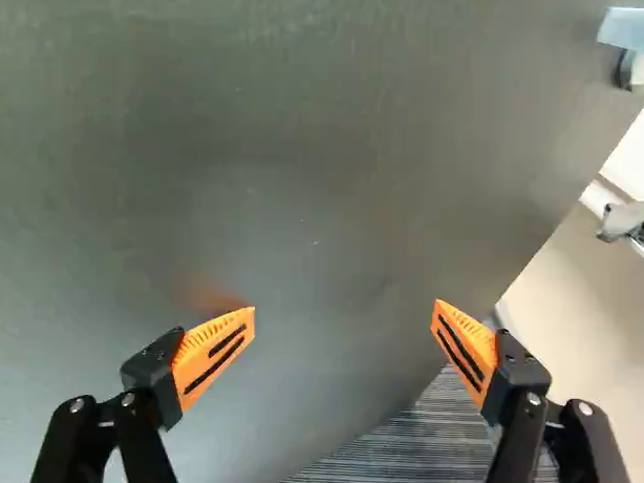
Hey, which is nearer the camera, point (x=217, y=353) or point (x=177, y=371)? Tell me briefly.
Point (x=177, y=371), by the look of it.
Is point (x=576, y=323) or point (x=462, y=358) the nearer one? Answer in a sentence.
Point (x=462, y=358) is closest.
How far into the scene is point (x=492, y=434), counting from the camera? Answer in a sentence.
I'd say 77.1 centimeters.
